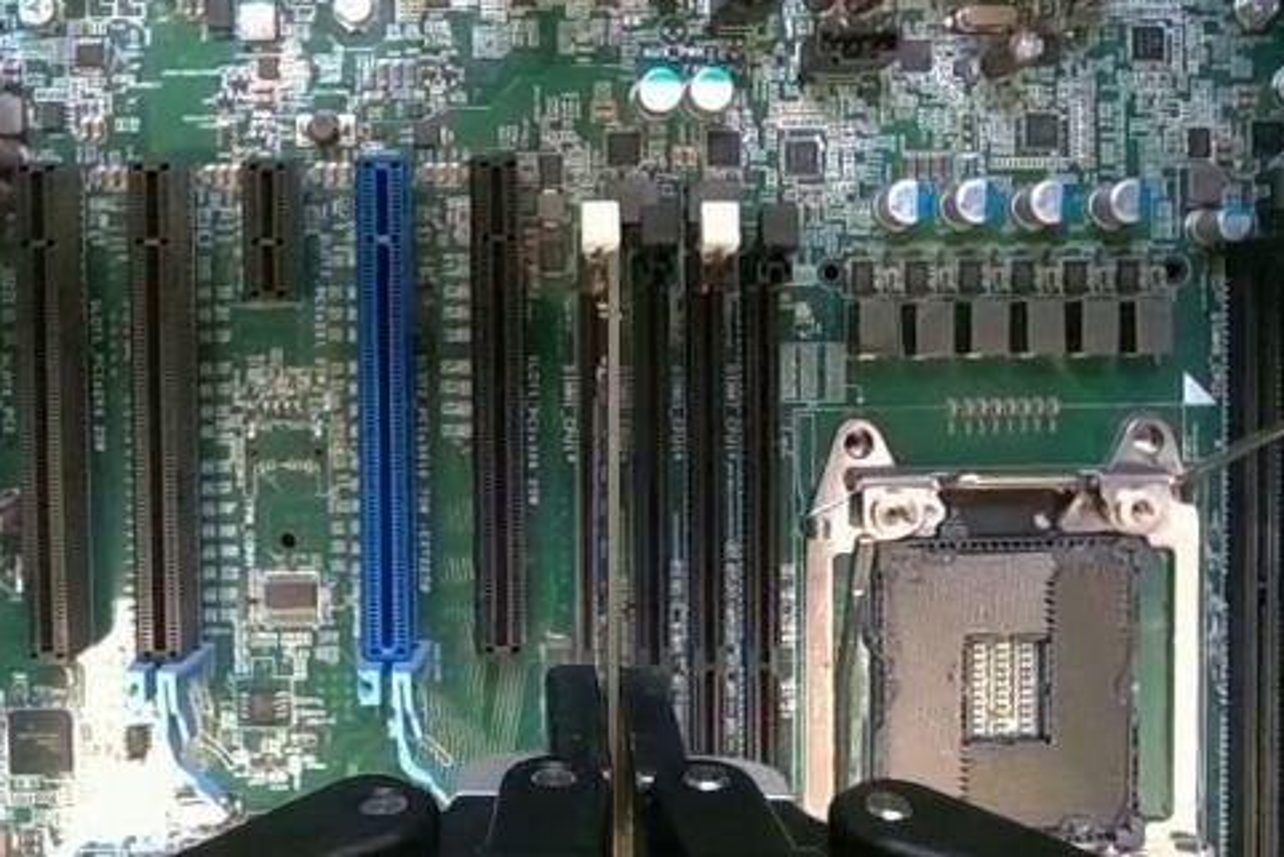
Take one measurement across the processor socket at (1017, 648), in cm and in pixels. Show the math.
Actual size: about 7.7 cm
Edge pixels: (804, 648), (1202, 648)
Size in the image = 1202 - 804 = 398 px
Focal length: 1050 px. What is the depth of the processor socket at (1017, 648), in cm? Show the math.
Depth = focal length * actual size / size in the image = 1050 * 7.7 / 398 = 20.3 cm
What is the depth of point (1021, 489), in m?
0.197
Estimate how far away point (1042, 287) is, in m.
0.198
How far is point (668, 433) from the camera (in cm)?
19.6
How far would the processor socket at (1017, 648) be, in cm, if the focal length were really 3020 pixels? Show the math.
Depth = focal length * actual size / size in the image = 3020 * 7.7 / 398 = 58.4 cm
